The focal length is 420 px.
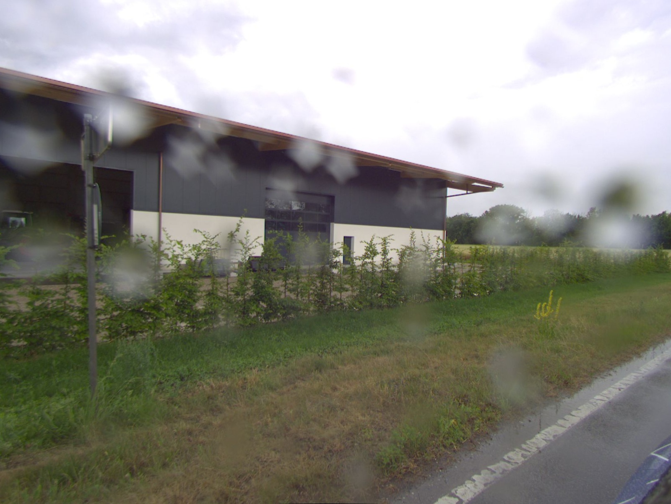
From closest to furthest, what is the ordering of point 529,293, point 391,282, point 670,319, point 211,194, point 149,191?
1. point 670,319
2. point 391,282
3. point 529,293
4. point 149,191
5. point 211,194

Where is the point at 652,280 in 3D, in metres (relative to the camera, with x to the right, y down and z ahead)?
(16.54, 1.41, 21.99)

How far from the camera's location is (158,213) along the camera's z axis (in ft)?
73.4

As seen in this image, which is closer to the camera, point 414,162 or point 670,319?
point 670,319

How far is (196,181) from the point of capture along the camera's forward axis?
23.7m

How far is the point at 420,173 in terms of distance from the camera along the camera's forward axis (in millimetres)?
34071

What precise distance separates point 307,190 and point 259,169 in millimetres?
4032

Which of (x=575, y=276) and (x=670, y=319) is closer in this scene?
(x=670, y=319)

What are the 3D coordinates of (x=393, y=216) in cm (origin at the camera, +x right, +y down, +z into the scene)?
(488, -285, 3514)

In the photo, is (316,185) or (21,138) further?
(316,185)

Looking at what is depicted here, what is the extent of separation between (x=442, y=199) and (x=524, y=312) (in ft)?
96.6

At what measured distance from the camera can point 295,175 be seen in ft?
92.7

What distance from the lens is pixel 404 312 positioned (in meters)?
10.0

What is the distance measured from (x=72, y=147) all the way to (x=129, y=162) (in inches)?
100

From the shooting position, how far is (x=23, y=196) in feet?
118

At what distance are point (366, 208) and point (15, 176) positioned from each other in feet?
99.5

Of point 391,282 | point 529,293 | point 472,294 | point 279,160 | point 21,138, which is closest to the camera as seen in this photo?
point 391,282

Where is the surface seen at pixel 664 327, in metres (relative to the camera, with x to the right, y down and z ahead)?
(5.81, 1.28, 7.45)

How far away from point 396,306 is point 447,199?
3185 centimetres

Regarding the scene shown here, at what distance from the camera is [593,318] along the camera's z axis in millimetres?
8537

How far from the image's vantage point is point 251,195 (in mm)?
26104

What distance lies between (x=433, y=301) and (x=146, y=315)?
7410mm

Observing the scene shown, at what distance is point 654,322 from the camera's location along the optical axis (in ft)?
25.1
